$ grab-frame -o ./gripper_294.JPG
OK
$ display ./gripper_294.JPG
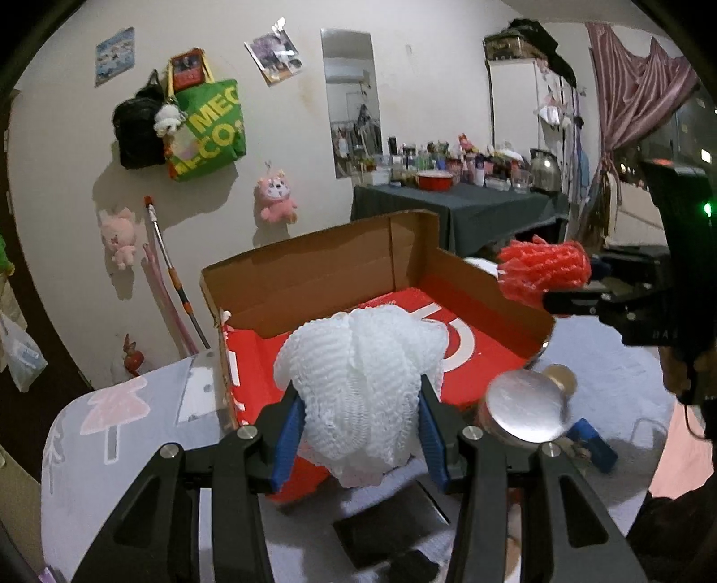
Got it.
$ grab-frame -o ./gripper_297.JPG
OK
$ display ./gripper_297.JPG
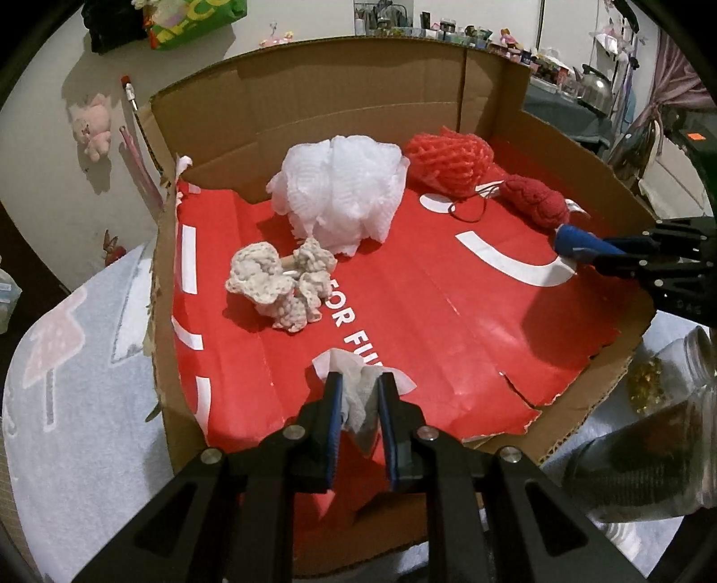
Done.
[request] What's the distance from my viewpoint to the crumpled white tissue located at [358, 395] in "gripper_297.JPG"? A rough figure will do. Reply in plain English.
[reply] Along the camera's viewing axis, the crumpled white tissue located at [358, 395] in "gripper_297.JPG" is 0.12 m out.
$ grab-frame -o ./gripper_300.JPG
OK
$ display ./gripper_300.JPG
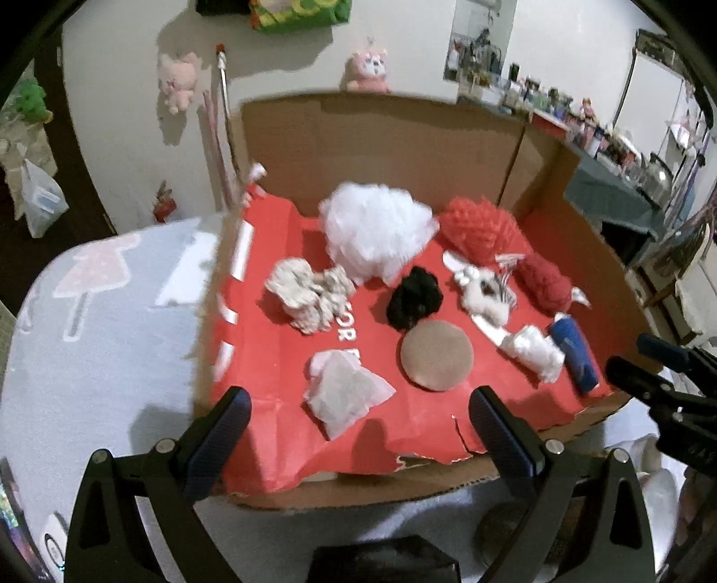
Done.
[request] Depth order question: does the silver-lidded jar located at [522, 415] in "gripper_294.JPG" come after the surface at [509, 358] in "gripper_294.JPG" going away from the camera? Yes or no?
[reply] no
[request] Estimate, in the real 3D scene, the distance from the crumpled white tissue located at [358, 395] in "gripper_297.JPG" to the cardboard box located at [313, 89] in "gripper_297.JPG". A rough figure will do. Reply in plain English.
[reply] The crumpled white tissue located at [358, 395] in "gripper_297.JPG" and the cardboard box located at [313, 89] in "gripper_297.JPG" are 0.22 m apart.
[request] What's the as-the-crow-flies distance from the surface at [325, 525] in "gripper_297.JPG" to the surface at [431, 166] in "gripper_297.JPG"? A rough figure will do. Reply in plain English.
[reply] A straight line from the surface at [325, 525] in "gripper_297.JPG" to the surface at [431, 166] in "gripper_297.JPG" would be 0.25 m long.
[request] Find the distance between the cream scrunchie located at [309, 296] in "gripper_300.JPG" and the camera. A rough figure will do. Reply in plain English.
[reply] Relative to the camera, the cream scrunchie located at [309, 296] in "gripper_300.JPG" sits at a depth of 0.17 m.
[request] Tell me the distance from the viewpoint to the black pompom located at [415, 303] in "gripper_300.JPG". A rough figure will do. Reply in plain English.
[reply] Relative to the camera, the black pompom located at [415, 303] in "gripper_300.JPG" sits at a depth of 0.19 m.
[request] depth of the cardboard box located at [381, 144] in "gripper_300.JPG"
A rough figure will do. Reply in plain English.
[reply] The depth at the cardboard box located at [381, 144] in "gripper_300.JPG" is 0.22 m.
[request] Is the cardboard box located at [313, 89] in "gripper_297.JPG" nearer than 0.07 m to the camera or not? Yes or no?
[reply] no
